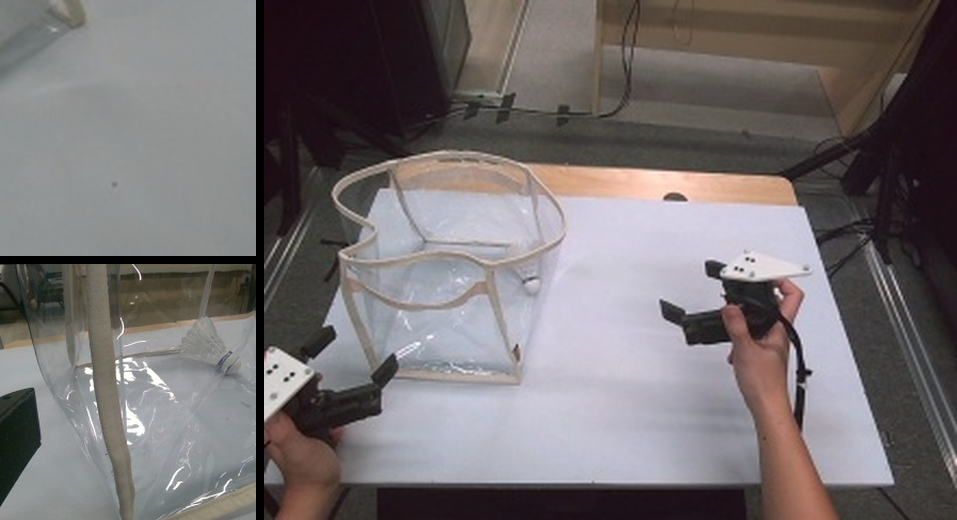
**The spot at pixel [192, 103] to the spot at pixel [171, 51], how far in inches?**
1.9 inches

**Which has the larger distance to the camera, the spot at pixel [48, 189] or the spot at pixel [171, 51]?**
the spot at pixel [171, 51]

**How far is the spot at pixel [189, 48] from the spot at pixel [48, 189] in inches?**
5.2 inches

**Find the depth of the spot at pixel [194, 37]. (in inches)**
14.0 inches

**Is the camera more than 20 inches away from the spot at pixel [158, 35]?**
no

